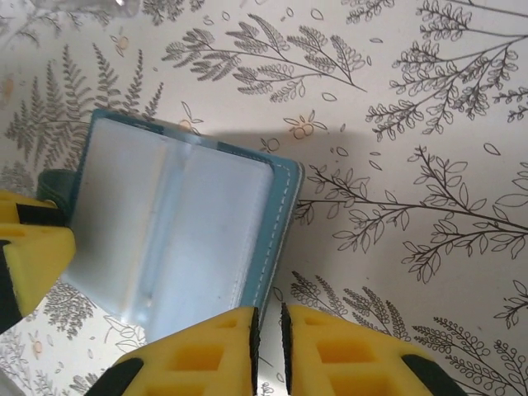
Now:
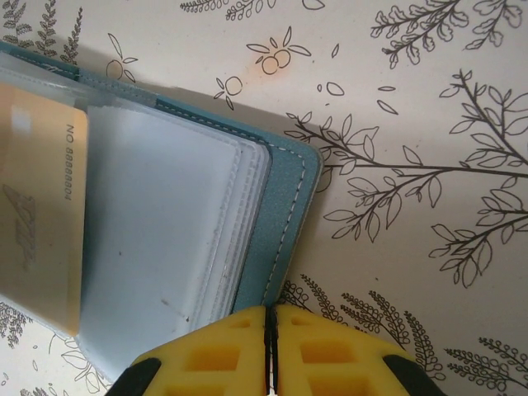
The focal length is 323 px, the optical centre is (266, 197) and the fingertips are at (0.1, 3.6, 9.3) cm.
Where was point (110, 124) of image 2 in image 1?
[180, 159]
